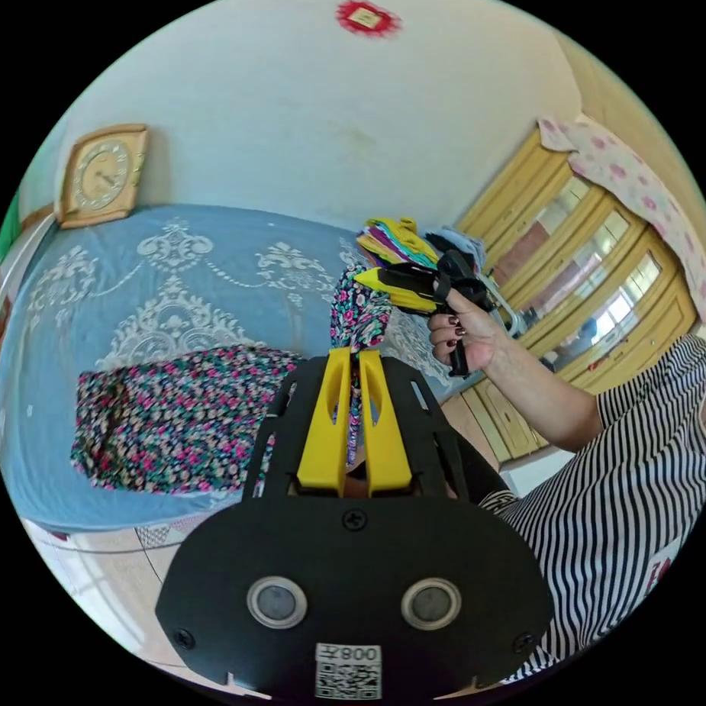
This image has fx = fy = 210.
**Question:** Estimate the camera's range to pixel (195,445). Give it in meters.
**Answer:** The distance from the camera to pixel (195,445) is 0.251m.

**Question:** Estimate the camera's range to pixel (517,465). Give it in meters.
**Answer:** The distance from the camera to pixel (517,465) is 1.266m.

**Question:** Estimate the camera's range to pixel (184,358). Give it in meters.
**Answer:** The distance from the camera to pixel (184,358) is 0.303m.

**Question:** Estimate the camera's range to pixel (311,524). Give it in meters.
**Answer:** The distance from the camera to pixel (311,524) is 0.044m.

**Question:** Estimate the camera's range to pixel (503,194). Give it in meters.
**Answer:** The distance from the camera to pixel (503,194) is 1.050m.

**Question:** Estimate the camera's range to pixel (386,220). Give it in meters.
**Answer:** The distance from the camera to pixel (386,220) is 0.878m.

